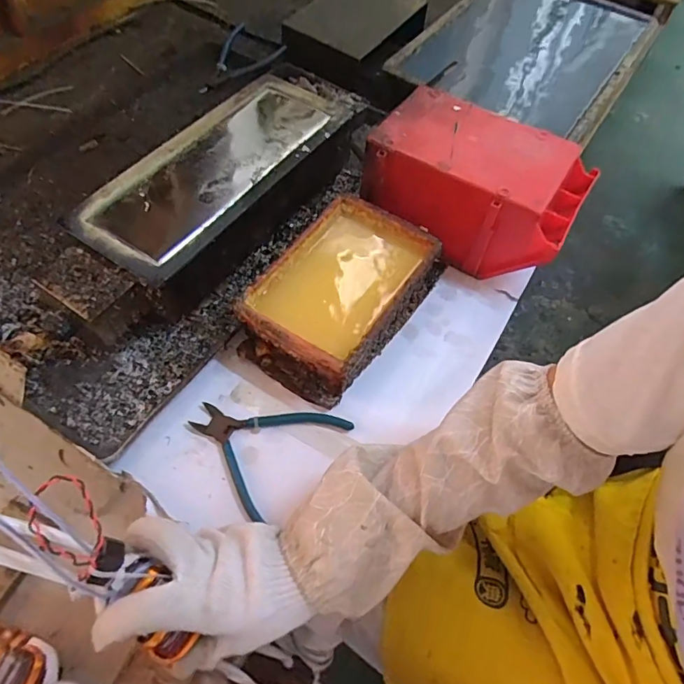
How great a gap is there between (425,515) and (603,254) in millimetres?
1504

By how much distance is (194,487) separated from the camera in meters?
0.440

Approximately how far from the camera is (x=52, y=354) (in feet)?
1.643

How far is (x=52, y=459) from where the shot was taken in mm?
436

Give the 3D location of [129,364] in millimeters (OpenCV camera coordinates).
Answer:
(-218, 23, 500)

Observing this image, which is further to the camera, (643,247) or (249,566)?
(643,247)

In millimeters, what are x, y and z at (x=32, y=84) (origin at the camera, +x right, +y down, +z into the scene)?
(-475, -394, 748)

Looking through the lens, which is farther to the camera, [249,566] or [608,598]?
[608,598]

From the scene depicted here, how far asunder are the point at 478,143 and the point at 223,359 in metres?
0.367

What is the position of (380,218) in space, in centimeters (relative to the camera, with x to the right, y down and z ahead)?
(4.3, -13.8, 54.4)

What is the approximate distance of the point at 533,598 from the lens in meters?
0.409

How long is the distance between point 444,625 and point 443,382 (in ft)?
0.721

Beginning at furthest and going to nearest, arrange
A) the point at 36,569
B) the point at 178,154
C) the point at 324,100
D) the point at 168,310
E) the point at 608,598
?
the point at 324,100
the point at 178,154
the point at 168,310
the point at 608,598
the point at 36,569

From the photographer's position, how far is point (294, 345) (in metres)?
0.451

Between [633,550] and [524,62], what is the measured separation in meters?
0.681

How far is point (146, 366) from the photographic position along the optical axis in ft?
1.640

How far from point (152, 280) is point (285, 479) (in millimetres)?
224

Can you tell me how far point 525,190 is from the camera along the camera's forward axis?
0.504 metres

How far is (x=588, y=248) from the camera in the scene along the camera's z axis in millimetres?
1586

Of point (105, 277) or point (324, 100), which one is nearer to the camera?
point (105, 277)

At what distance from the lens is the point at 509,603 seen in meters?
0.420

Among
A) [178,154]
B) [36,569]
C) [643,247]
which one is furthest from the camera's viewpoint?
[643,247]

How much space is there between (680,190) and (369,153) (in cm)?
199.3
